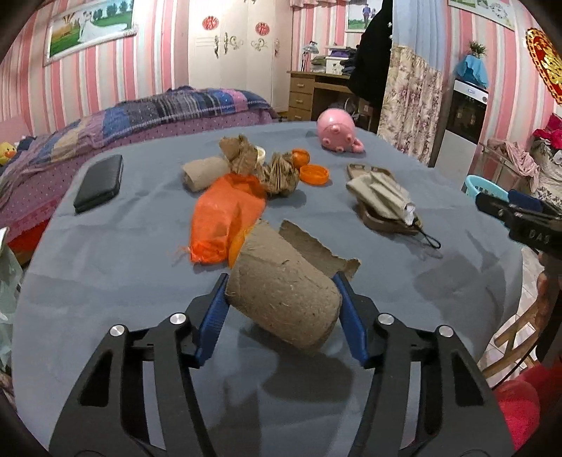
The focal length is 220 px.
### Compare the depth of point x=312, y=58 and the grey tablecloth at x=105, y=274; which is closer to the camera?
The grey tablecloth at x=105, y=274.

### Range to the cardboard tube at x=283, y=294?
92 mm from the camera.

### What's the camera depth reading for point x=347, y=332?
Estimated at 81 mm.

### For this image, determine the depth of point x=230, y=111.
Approximately 1104 mm.

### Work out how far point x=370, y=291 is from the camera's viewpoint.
The depth is 153 mm.

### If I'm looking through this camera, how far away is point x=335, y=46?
Point x=335, y=46 sits about 1845 mm away.

